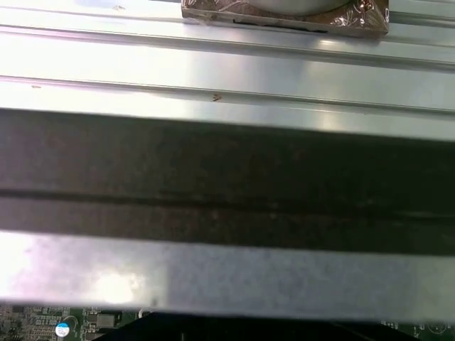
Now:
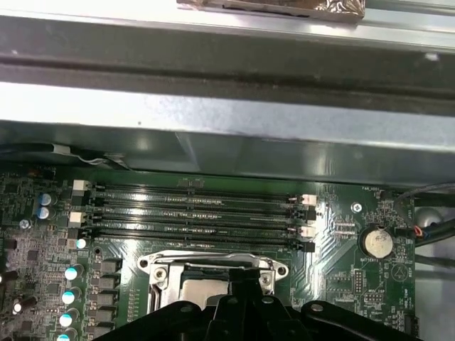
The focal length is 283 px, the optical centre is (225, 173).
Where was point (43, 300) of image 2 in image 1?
out of view
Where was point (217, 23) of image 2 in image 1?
[227, 40]
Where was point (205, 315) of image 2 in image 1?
on the gripper
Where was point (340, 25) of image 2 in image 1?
[362, 42]
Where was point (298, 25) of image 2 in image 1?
[313, 41]
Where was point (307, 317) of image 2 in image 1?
on the gripper
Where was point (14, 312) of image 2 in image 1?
out of view
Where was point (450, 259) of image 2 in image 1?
out of view
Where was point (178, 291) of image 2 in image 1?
out of view
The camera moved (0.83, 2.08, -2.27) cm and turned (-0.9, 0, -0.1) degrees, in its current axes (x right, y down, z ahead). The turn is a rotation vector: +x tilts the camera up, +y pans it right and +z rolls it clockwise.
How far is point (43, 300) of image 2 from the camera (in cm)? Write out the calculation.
In image 1: out of view, so can't triangulate
Depth: about 18.5 cm
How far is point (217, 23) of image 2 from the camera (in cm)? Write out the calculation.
In image 1: (227, 40)
Lens distortion: small
With the camera's turn undone = (227, 40) rotated by (0.9, 0, 0.1) degrees = (227, 35)
Disparity in y = 35 - 23 = 12 px
Pixels from centre = 35 - 173 = -138 px
Depth = (focal length * move down - pixels from centre * move ahead) / disparity = (283 * 2.08 - (-138) * (-2.27)) / 12 = (588.64 - 313.26) / 12 = 275.38 / 12 = 22.9 cm
